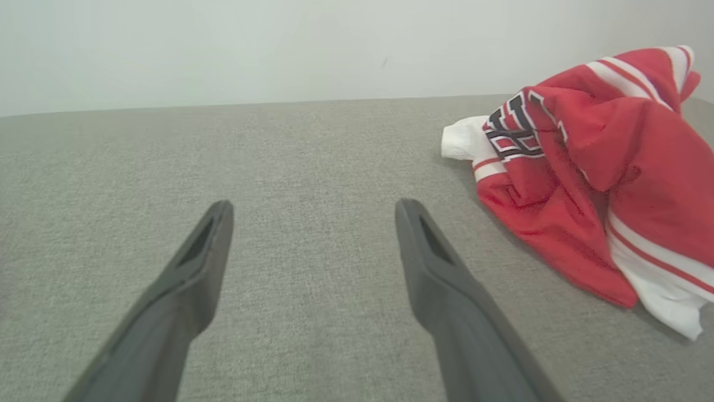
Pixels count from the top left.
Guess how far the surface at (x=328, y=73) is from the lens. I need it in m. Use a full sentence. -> The camera sees the surface at (x=328, y=73) at a depth of 0.632 m.
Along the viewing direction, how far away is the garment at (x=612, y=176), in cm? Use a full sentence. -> The range from the camera to the garment at (x=612, y=176) is 23.4 cm.
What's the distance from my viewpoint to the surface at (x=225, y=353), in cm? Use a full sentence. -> In this image, the depth of the surface at (x=225, y=353) is roughly 18.7 cm.
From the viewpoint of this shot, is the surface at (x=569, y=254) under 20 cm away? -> no
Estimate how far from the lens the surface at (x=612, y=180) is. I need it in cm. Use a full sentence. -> The surface at (x=612, y=180) sits 23.6 cm from the camera.
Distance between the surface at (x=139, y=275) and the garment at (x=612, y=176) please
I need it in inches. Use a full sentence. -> The segment joining the surface at (x=139, y=275) and the garment at (x=612, y=176) has a length of 10.8 in.
